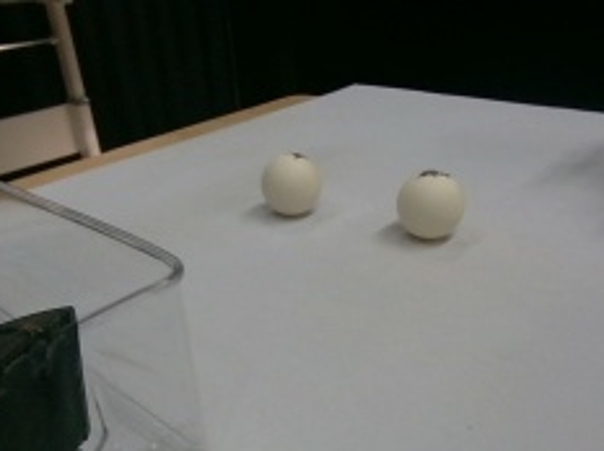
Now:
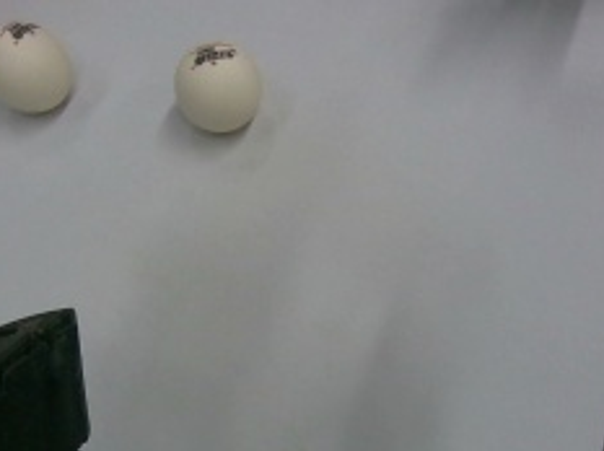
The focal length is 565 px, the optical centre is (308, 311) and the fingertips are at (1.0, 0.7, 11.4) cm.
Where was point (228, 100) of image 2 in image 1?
[439, 207]
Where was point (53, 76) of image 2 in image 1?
[311, 186]
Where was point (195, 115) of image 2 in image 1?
[408, 219]
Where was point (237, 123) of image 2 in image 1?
[440, 231]
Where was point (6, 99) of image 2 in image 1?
[270, 201]
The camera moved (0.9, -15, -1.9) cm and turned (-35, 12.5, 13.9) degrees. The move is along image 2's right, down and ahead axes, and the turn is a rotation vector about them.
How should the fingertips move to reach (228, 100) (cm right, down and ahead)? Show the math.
In image 1: (439, 207)
Lens distortion: small
With the camera's turn undone = (439, 207) rotated by (35, -12.5, -13.9) degrees = (244, -278)
Shift in y = -278 - 100 = -378 px
Pixels from centre = -278 - 311 = -589 px
Depth = (focal length * move down - pixels from centre * move ahead) / shift = (565 * (-15) - (-589) * (-1.9)) / (-378) = (-8475 - 1119.1) / (-378) = -9594.1 / (-378) = 25.4 cm
Right of the camera = (x - centre x) * depth / focal length = (228 - 308) * 25.4 / 565 = -3.6 cm
Down from the camera = (y - centre y) * depth / focal length = (100 - 311) * 25.4 / 565 = -9.5 cm
Offset = (right, down, depth) - fingertips = (-3.6, -9.5, 25.4) - (1.0, 0.7, 11.4) = (-4.6, -10.2, 14.0) cm
Between the fingers? no
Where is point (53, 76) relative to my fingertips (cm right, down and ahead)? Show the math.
In image 1: (311, 186)
Lens distortion: small
With the camera's turn undone = (311, 186) rotated by (35, -12.5, -13.9) degrees = (52, -293)
Shift in y = -293 - 76 = -369 px
Pixels from centre = -293 - 311 = -604 px
Depth = (focal length * move down - pixels from centre * move ahead) / shift = (565 * (-15) - (-604) * (-1.9)) / (-369) = (-8475 - 1147.6) / (-369) = -9622.6 / (-369) = 26.1 cm
Right of the camera ~ -11.9 cm
Down from the camera ~ -11.0 cm
Offset = (right, down, depth) - fingertips = (-11.9, -11.0, 26.1) - (1.0, 0.7, 11.4) = (-12.9, -11.7, 14.7) cm
Between the fingers? no
